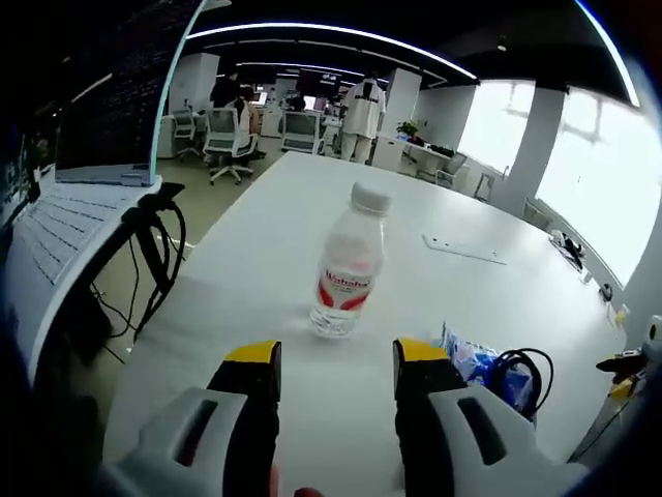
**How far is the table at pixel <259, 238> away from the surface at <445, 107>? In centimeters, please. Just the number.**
595.8

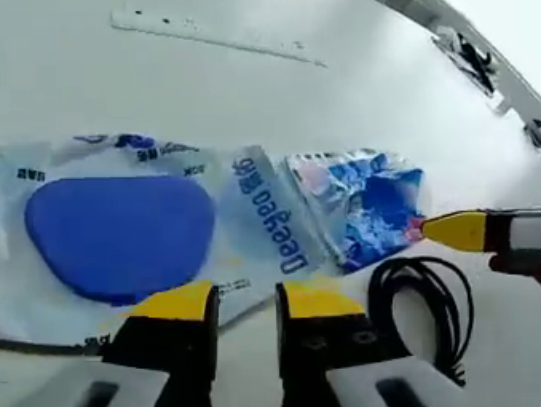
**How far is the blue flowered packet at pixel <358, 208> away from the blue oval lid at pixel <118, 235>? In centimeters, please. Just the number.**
18.6

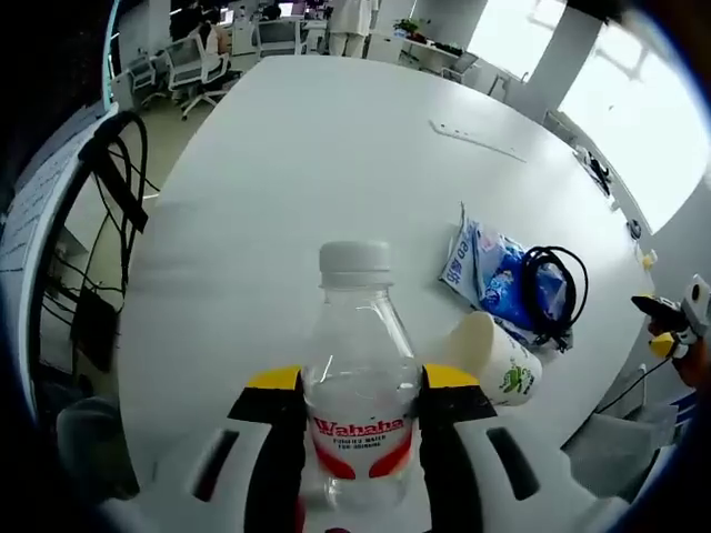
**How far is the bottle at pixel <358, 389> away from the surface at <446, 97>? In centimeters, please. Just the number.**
77.8

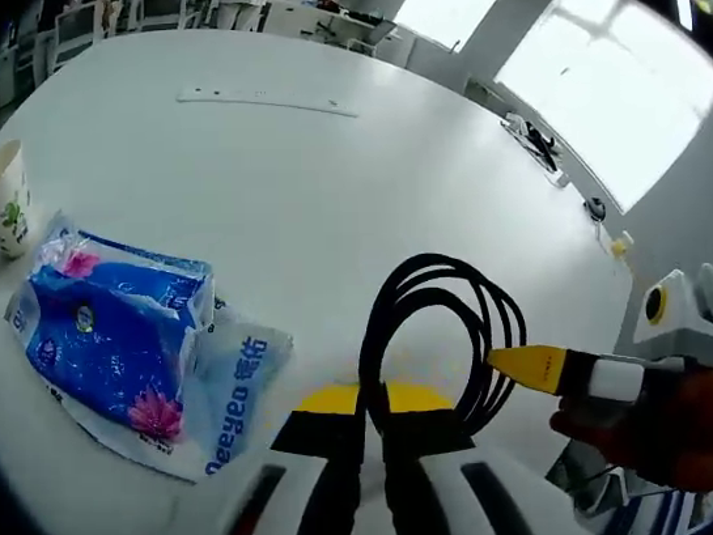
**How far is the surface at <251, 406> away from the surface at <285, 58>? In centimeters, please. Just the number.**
68.1

